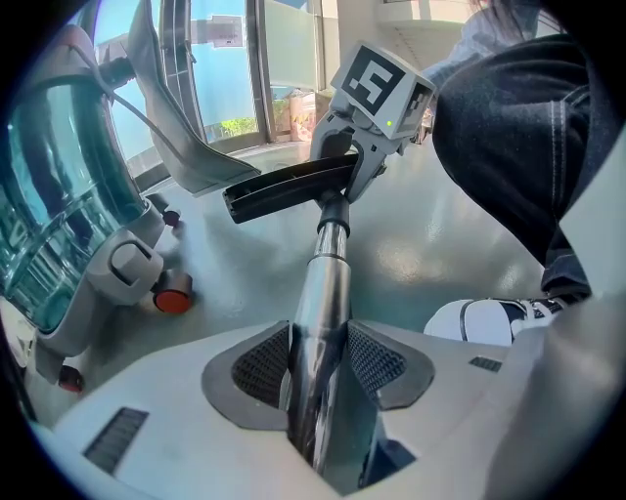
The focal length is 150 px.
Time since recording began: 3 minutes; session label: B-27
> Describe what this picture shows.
A gripper holds a metal tube with a black attachment on its end, while another gripper with a black-and-white marker block holds the far end, with a teal wheeled machine on the left and a person in dark trousers on the right.
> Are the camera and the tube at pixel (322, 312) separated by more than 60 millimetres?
Yes.
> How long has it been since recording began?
It has been 3 minutes since recording began.
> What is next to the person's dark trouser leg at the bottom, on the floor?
A white shoe with black details is at the bottom of the trouser leg, on the floor.
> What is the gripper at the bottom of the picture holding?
It is holding a shiny metal tube between its two dark pads.
